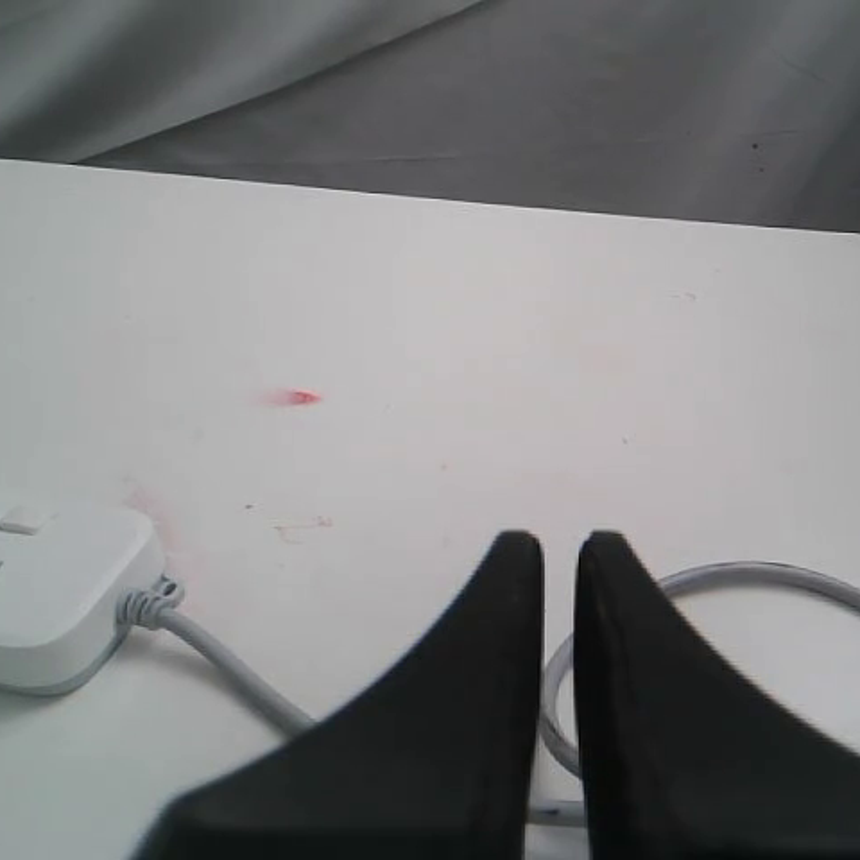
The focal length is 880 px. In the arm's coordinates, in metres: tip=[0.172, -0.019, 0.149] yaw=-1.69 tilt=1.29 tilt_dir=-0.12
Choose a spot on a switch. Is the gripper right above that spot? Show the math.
Switch: pixel (22, 520)
Spot straight below the gripper: below the image
Gap right in the image ≈ -0.197 m
Gap up in the image ≈ 0.168 m
Image right, in the arm's axes = (cos(yaw), sin(yaw)) = (cos(-1.69), sin(-1.69)) = (-0.119, -0.993)
Image up, in the arm's axes = (-sin(yaw), cos(yaw)) = (0.993, -0.119)
Move = gap right * image right + gap up * image up = -0.197 * (-0.119, -0.993) + 0.168 * (0.993, -0.119) = (0.190, 0.176) m
New position = tip + move = (0.172, -0.019) + (0.190, 0.176) = (0.362, 0.157) m
Length of the move = sqrt(0.190^2 + 0.176^2) = 0.259 m
Lined up (within 0.02 m)? 0.259 >= 0.02, so no
